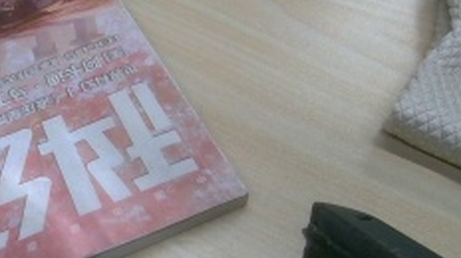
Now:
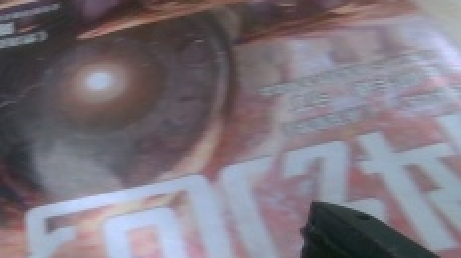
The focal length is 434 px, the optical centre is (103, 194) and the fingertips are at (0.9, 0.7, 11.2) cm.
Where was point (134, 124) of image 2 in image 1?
out of view
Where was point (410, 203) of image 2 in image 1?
[71, 175]
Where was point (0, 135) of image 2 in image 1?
out of view
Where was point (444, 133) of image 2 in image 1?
[111, 109]
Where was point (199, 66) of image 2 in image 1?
out of view
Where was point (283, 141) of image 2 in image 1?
out of view
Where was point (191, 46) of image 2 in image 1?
out of view
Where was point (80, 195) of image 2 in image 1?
out of view
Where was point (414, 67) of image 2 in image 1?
[100, 52]
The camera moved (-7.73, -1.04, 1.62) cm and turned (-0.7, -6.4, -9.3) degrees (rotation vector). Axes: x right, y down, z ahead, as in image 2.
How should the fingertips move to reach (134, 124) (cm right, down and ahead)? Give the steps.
In image 1: out of view, so can't triangulate
Depth: about 14.6 cm
Right of the camera = (x - centre x) * depth / focal length = (134 - 103) * 14.6 / 434 = 1.0 cm
Down from the camera = (y - centre y) * depth / focal length = (124 - 194) * 14.6 / 434 = -2.4 cm
From the fingertips = (right, down, depth) - fingertips = (1.0, -2.4, 14.6) - (0.9, 0.7, 11.2) = (0.1, -3.1, 3.4) cm
Is that point where the fingertips would close? no
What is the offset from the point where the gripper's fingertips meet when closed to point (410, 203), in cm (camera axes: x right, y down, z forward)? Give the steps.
In image 1: (71, 175)
Lens distortion: small
Corrected for the turn = (71, 175) rotated by (0.7, 6.4, 9.3) degrees = (123, 169)
Disparity in x = 123 - 410 = -287 px
Pixels from centre = 123 - 103 = 20 px
Depth = (focal length * move right - pixels from centre * move ahead) / disparity = (434 * (-7.73) - 20 * 1.62) / (-287) = (-3354.82 - 32.4) / (-287) = -3387.22 / (-287) = 11.8 cm
Right of the camera = (x - centre x) * depth / focal length = (410 - 103) * 11.8 / 434 = 8.3 cm
Down from the camera = (y - centre y) * depth / focal length = (203 - 194) * 11.8 / 434 = 0.2 cm
From the fingertips = (right, down, depth) - fingertips = (8.3, 0.2, 11.8) - (0.9, 0.7, 11.2) = (7.4, -0.5, 0.6) cm
Is that point where the fingertips would close? no
